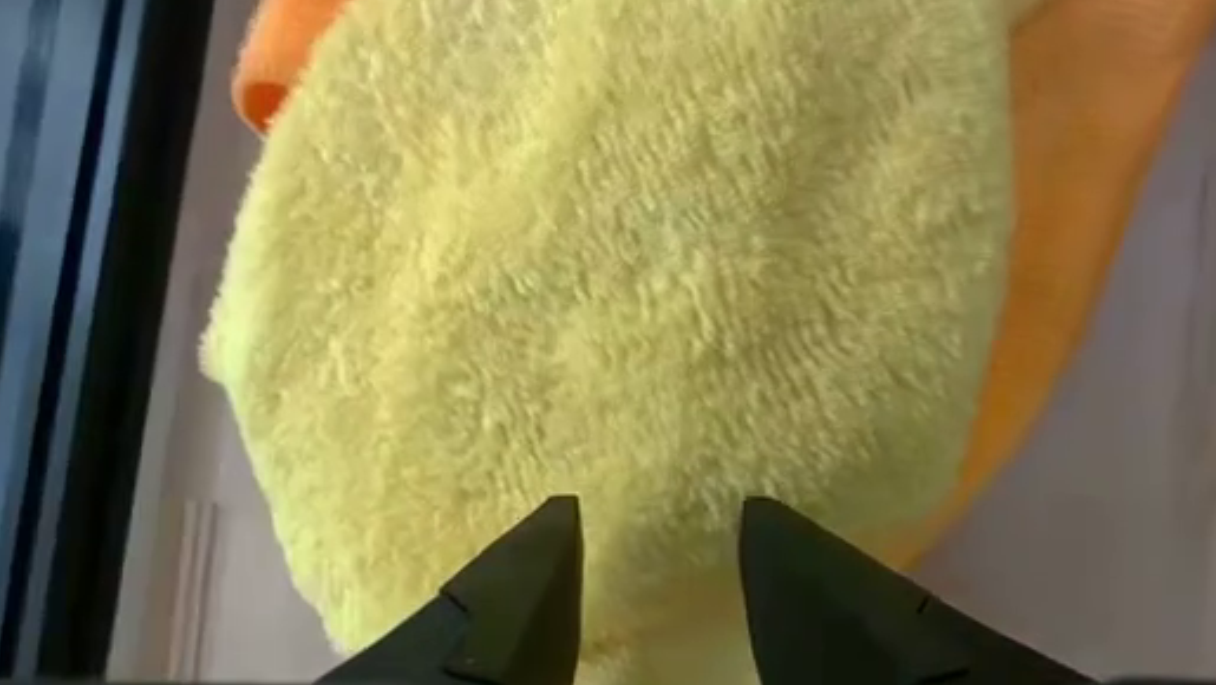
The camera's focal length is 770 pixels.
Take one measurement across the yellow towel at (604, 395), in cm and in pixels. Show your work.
Physical span ≈ 12.8 cm
Edge pixels: (230, 395), (976, 395)
Apparent span = 976 − 230 = 746 px
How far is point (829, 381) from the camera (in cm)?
10.7
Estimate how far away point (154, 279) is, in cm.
20.0
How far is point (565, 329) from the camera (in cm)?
11.7
